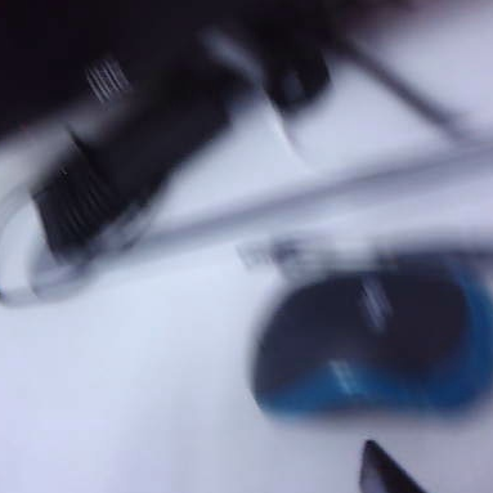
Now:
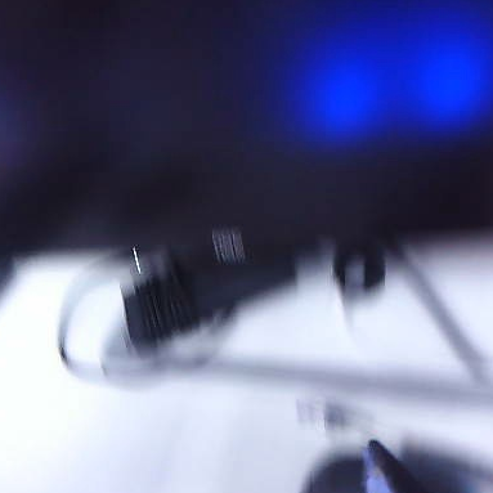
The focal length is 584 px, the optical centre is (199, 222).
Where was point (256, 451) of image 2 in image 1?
[203, 319]
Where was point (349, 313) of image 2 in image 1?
[293, 132]
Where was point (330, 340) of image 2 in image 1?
[274, 169]
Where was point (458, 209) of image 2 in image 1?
out of view
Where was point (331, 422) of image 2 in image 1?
[285, 257]
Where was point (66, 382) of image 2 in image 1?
[1, 319]
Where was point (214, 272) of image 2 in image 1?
[129, 139]
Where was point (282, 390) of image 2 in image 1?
[226, 242]
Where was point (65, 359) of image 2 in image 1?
out of view
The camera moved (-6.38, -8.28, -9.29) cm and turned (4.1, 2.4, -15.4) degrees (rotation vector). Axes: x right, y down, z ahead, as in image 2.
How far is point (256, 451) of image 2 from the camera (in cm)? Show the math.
In image 1: (203, 319)
Lens distortion: small
With the camera's turn undone = (203, 319) rotated by (-4.1, -2.4, 15.4) degrees = (147, 356)
Parallax in x = 147 - 256 = -109 px
Pixels from centre = 147 - 199 = -52 px
Depth = (focal length × move right - pixels from centre × move ahead) / parallax = (584 × (-6.38) - (-52) × (-9.29)) / (-109) = (-3725.92 - 483.08) / (-109) = -4209 / (-109) = 38.6 cm
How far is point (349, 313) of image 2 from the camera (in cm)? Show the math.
In image 1: (293, 132)
Lens distortion: small
With the camera's turn undone = (293, 132) rotated by (-4.1, -2.4, 15.4) degrees = (282, 199)
Parallax in y = 199 - 313 = -114 px
Pixels from centre = 199 - 222 = -23 px
Depth = (focal length × move down - pixels from centre × move ahead) / parallax = (584 × (-8.28) - (-23) × (-9.29)) / (-114) = (-4835.52 - 213.67) / (-114) = -5049.19 / (-114) = 44.3 cm
